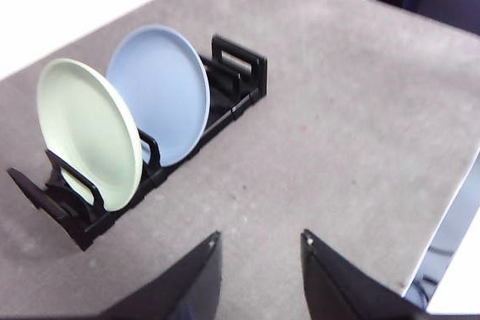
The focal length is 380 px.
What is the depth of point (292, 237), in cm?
50.7
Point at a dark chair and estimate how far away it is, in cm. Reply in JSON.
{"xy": [467, 4], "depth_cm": 139.2}
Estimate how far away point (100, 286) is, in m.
0.47
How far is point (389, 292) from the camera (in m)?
0.09
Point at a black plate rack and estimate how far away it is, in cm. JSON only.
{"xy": [238, 62], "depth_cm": 71.8}
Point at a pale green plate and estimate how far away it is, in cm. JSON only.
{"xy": [87, 130], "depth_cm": 51.4}
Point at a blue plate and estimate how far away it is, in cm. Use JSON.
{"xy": [163, 91], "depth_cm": 56.0}
